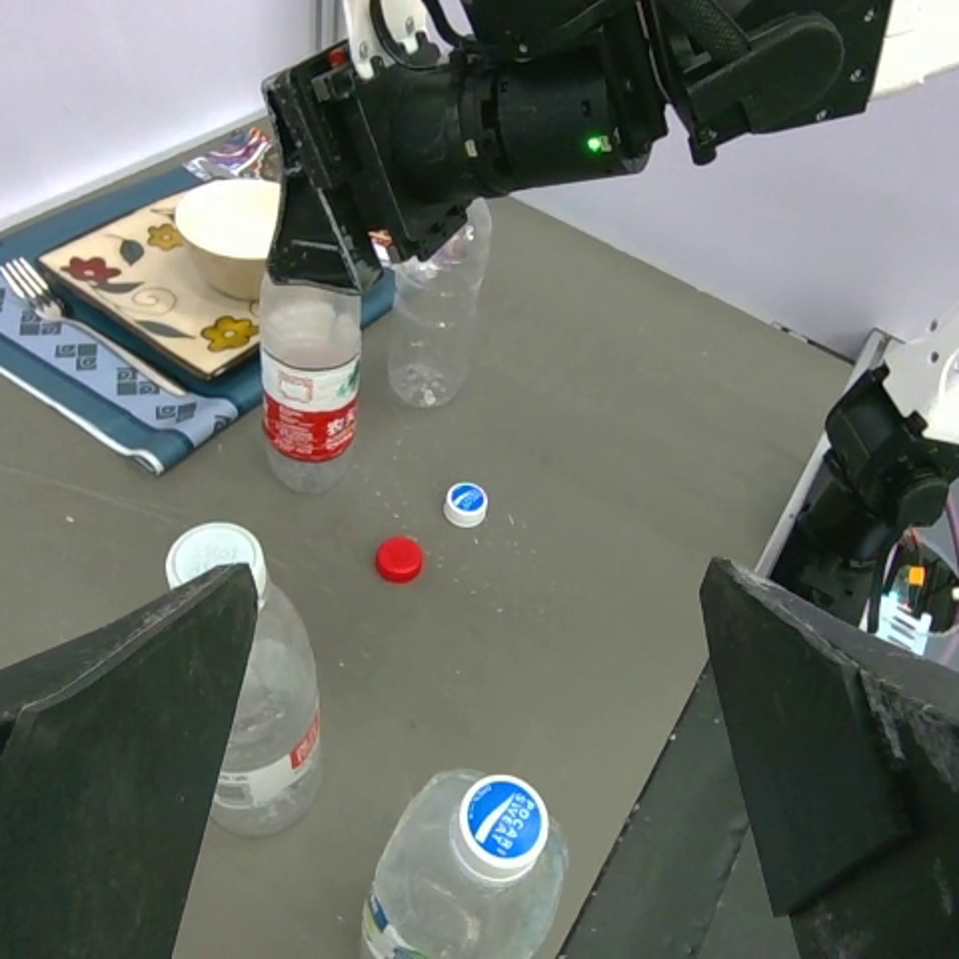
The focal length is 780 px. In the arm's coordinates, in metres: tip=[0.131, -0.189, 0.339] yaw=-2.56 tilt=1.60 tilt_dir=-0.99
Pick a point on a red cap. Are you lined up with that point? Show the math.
Red cap: pixel (400, 560)
Going straight down, the gripper lands at: (408, 848)
Error right in the image ~ -0.007 m
Error up in the image ~ 0.227 m
Image right, in the arm's axes = (cos(yaw), sin(yaw)) = (cos(-2.56), sin(-2.56)) = (-0.836, -0.549)
Image up, in the arm's axes = (-sin(yaw), cos(yaw)) = (0.549, -0.836)
Move = error right * image right + error up * image up = -0.007 * (-0.836, -0.549) + 0.227 * (0.549, -0.836) = (0.130, -0.186) m
New position = tip + move = (0.131, -0.189) + (0.130, -0.186) = (0.261, -0.375) m
Length of the move = sqrt(0.130**2 + (-0.186)**2) = 0.227 m
Lined up (within 0.02 m)? 0.227 >= 0.02, so no
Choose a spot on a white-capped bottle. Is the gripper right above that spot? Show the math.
White-capped bottle: pixel (310, 328)
Going straight down, the gripper lands at: (408, 848)
Error right in the image ~ -0.074 m
Error up in the image ~ 0.282 m
Image right, in the arm's axes = (cos(yaw), sin(yaw)) = (cos(-2.56), sin(-2.56)) = (-0.836, -0.549)
Image up, in the arm's axes = (-sin(yaw), cos(yaw)) = (0.549, -0.836)
Move = error right * image right + error up * image up = -0.074 * (-0.836, -0.549) + 0.282 * (0.549, -0.836) = (0.217, -0.195) m
New position = tip + move = (0.131, -0.189) + (0.217, -0.195) = (0.348, -0.384) m
Length of the move = sqrt(0.217**2 + (-0.195)**2) = 0.292 m
Lined up (within 0.02 m)? 0.292 >= 0.02, so no
